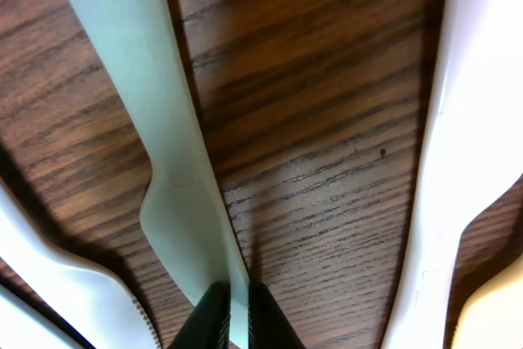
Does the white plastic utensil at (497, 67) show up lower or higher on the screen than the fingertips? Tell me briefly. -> In the picture, the white plastic utensil at (497, 67) appears higher than the fingertips.
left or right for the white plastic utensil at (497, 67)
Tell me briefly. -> To reach the white plastic utensil at (497, 67), the hand has to go right.
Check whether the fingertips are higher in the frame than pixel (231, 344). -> Yes.
